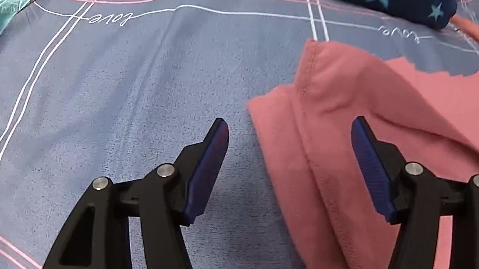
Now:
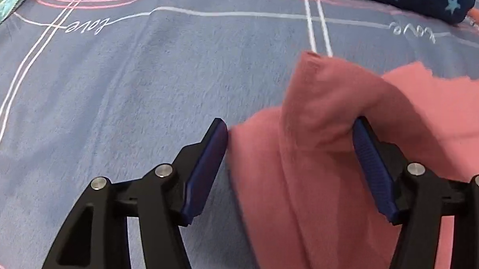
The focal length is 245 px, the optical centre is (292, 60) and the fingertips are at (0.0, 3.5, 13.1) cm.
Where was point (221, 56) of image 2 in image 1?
[241, 46]
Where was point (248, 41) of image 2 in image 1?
[262, 35]
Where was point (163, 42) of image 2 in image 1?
[190, 34]
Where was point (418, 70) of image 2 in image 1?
[403, 64]
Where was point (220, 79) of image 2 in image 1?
[241, 64]
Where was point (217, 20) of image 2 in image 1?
[235, 18]
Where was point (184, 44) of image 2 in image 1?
[208, 36]
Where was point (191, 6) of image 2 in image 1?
[211, 5]
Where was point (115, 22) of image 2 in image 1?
[140, 16]
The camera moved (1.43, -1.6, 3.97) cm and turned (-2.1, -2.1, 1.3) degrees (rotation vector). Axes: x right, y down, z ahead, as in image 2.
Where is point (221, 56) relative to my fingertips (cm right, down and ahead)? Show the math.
In image 1: (241, 46)
Lens distortion: small
With the camera's turn undone = (241, 46) rotated by (2.1, 2.1, -1.3) degrees = (250, 38)
Disparity in x = 250 - 221 = 29 px
Pixels from centre = 250 - 292 = -42 px
Depth = (focal length · move right - pixels from centre · move ahead) / disparity = (245 · 1.43 - (-42) · 3.97) / 29 = (350.35 - (-166.74)) / 29 = 517.09 / 29 = 17.8 cm
Right of the camera = (x - centre x) · depth / focal length = (221 - 292) · 17.8 / 245 = -5.2 cm
Down from the camera = (y - centre y) · depth / focal length = (56 - 60) · 17.8 / 245 = -0.3 cm
Offset = (right, down, depth) - fingertips = (-5.2, -0.3, 17.8) - (0.0, 3.5, 13.1) = (-5.2, -3.8, 4.7) cm
Would the fingertips close on that exact spot? no
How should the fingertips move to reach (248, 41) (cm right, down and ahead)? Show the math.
In image 1: (262, 35)
Lens distortion: small
With the camera's turn undone = (262, 35) rotated by (2.1, 2.1, -1.3) degrees = (270, 27)
Disparity in x = 270 - 248 = 22 px
Pixels from centre = 270 - 292 = -22 px
Depth = (focal length · move right - pixels from centre · move ahead) / disparity = (245 · 1.43 - (-22) · 3.97) / 22 = (350.35 - (-87.34)) / 22 = 437.69 / 22 = 19.9 cm
Right of the camera = (x - centre x) · depth / focal length = (248 - 292) · 19.9 / 245 = -3.6 cm
Down from the camera = (y - centre y) · depth / focal length = (41 - 60) · 19.9 / 245 = -1.5 cm
Offset = (right, down, depth) - fingertips = (-3.6, -1.5, 19.9) - (0.0, 3.5, 13.1) = (-3.6, -5.0, 6.8) cm
Would the fingertips close on that exact spot? no
